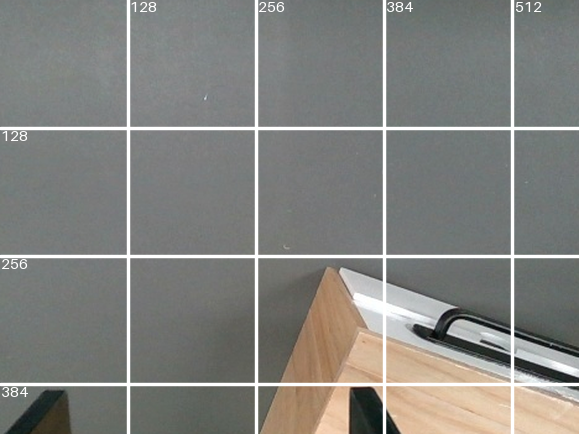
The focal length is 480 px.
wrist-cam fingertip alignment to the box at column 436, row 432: Right by 0.176 m, down by 0.124 m.
